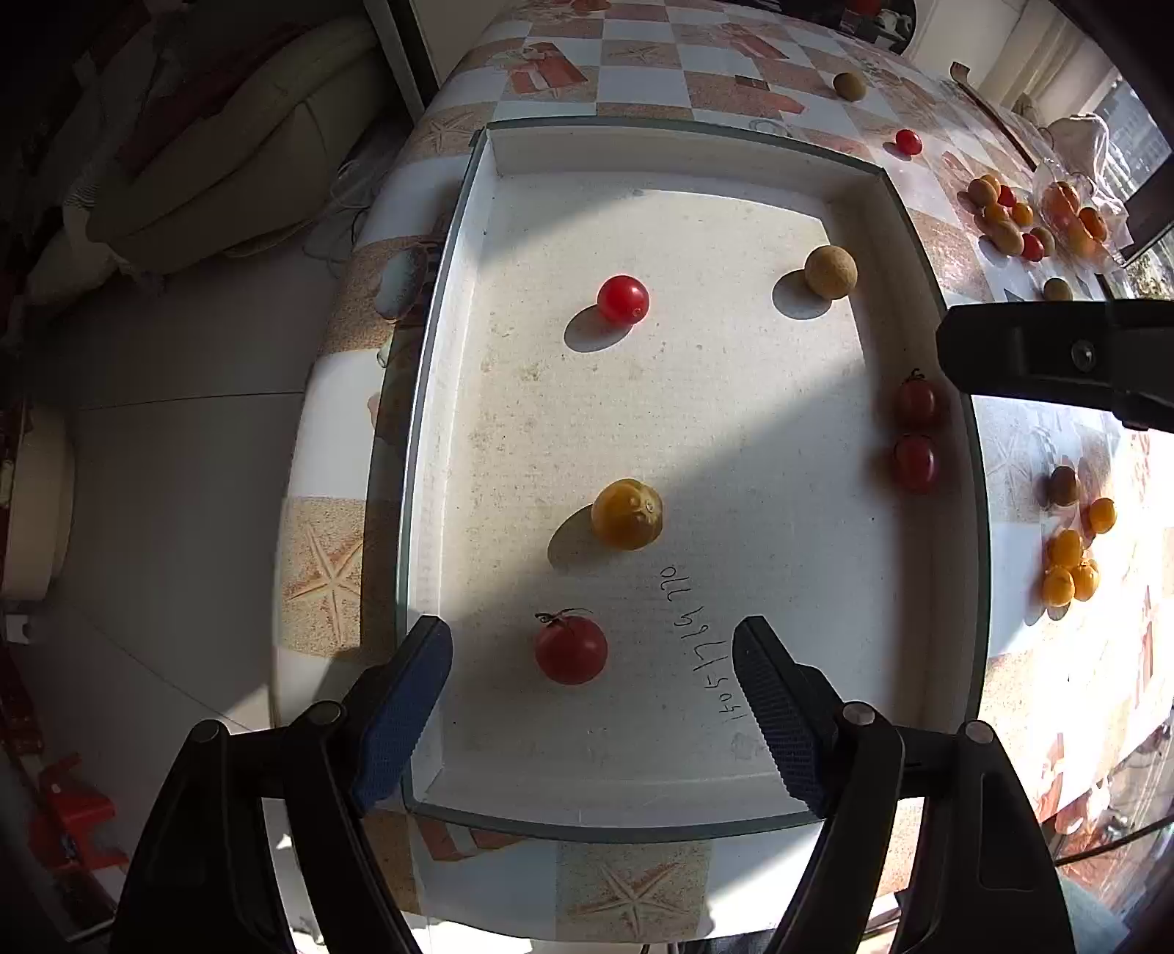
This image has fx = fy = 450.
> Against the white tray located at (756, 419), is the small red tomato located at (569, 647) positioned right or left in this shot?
Left.
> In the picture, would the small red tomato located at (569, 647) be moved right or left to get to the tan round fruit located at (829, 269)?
Right.
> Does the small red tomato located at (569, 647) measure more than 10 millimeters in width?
Yes.
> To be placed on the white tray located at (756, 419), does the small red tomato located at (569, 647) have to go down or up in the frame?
Up.
